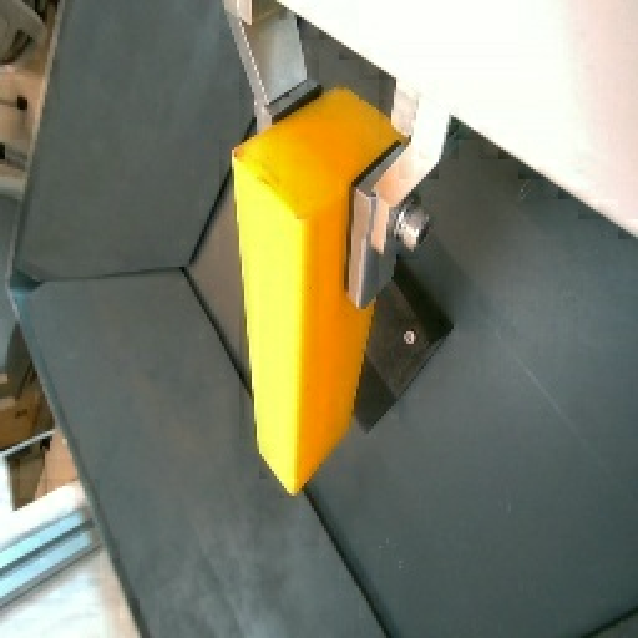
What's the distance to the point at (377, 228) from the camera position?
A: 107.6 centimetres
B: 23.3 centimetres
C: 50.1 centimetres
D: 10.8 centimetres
D: 10.8 centimetres
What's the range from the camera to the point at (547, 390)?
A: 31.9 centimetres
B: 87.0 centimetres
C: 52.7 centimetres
A: 31.9 centimetres
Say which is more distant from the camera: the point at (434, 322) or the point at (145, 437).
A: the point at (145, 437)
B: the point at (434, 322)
A: the point at (145, 437)
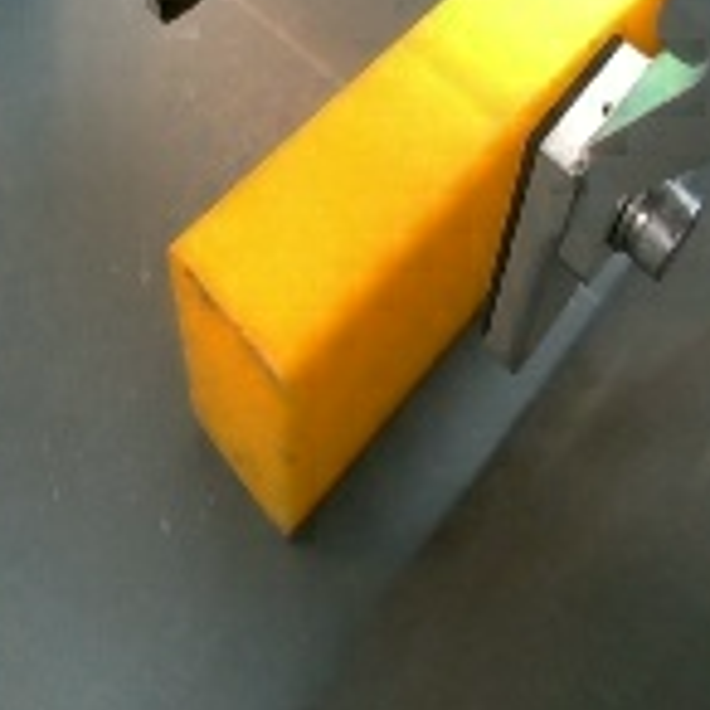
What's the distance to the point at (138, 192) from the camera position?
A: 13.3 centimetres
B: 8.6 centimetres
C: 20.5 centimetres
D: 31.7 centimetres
C: 20.5 centimetres
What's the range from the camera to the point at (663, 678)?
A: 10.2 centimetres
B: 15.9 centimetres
A: 10.2 centimetres
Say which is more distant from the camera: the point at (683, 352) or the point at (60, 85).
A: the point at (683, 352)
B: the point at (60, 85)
B: the point at (60, 85)
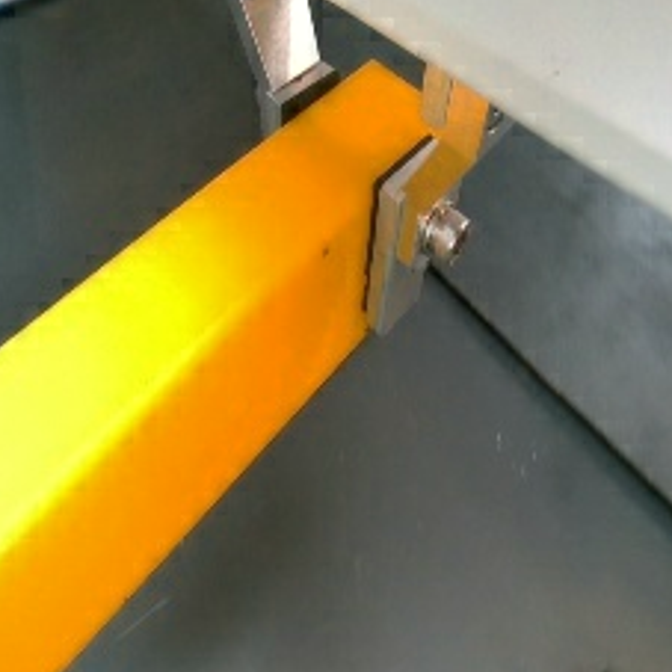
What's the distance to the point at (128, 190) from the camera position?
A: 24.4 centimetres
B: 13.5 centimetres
A: 24.4 centimetres
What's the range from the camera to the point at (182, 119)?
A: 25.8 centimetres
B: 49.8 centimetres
A: 25.8 centimetres
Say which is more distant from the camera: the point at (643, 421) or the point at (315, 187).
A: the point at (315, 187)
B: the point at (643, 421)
B: the point at (643, 421)
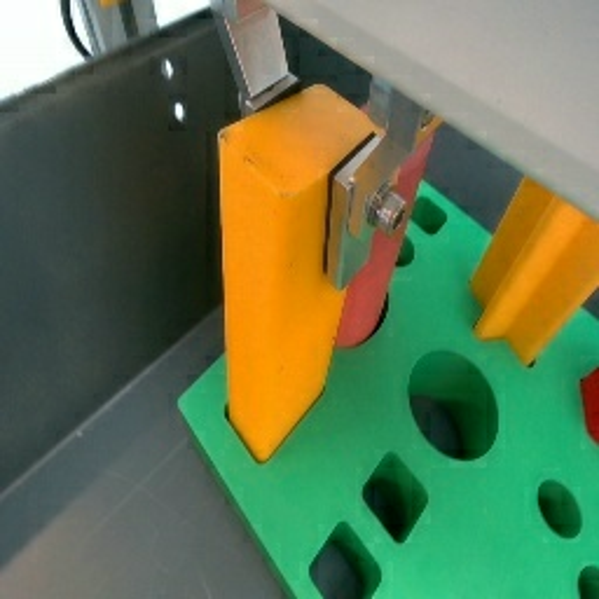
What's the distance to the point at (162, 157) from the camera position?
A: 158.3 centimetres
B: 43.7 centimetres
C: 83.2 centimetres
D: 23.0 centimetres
D: 23.0 centimetres
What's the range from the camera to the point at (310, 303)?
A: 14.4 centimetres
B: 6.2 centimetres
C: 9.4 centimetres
A: 14.4 centimetres
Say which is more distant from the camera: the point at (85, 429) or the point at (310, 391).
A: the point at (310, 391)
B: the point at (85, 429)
B: the point at (85, 429)
